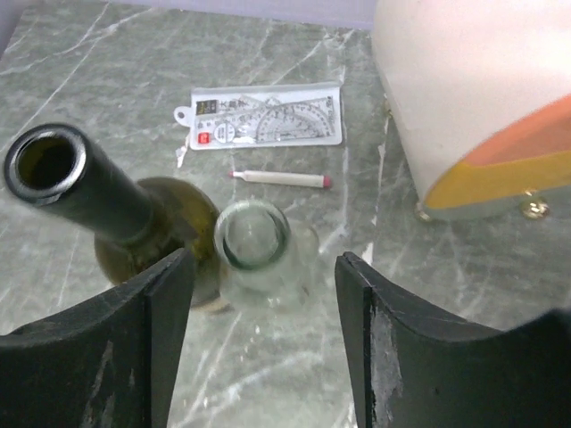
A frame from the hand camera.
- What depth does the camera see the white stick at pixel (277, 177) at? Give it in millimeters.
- 426 millimeters
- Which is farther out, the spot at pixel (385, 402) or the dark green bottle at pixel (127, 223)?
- the dark green bottle at pixel (127, 223)
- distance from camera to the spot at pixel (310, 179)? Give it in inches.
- 16.7 inches
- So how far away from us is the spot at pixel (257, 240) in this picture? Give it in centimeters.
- 14.7 centimeters
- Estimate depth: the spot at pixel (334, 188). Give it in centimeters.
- 42.6 centimeters
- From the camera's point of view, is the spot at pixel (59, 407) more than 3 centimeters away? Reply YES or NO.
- YES
